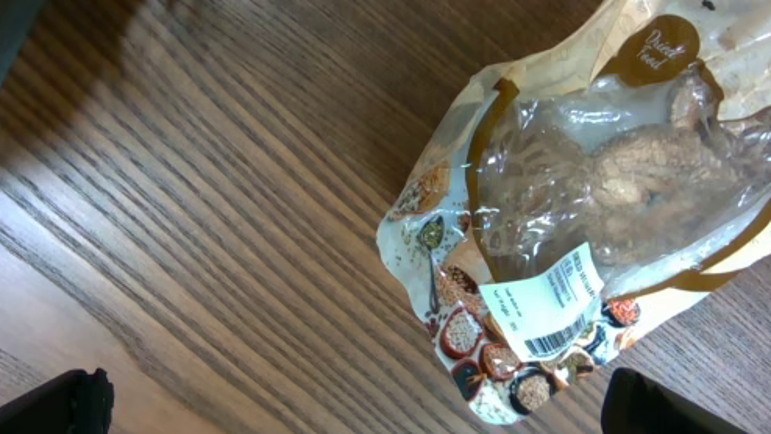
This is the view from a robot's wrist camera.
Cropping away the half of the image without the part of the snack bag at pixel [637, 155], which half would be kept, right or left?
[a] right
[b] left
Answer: [a]
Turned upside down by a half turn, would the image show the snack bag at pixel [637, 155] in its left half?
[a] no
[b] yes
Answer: [b]
